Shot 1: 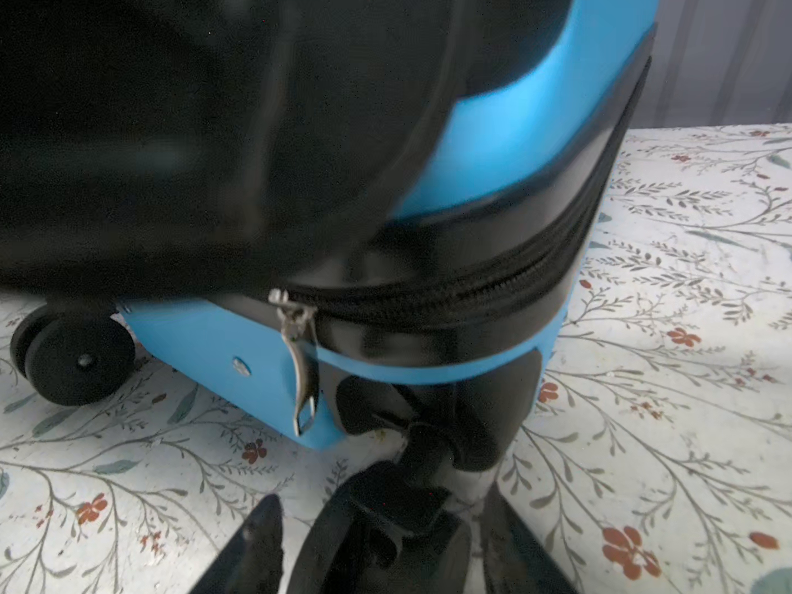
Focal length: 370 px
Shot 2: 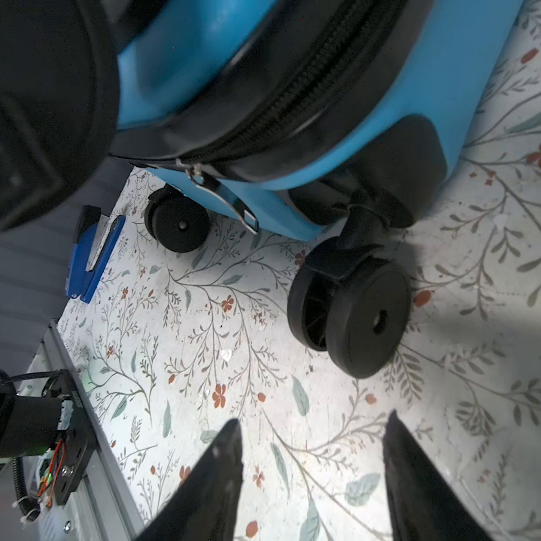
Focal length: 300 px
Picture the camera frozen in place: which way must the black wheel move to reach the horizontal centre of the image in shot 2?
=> left
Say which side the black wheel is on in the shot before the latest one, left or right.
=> left
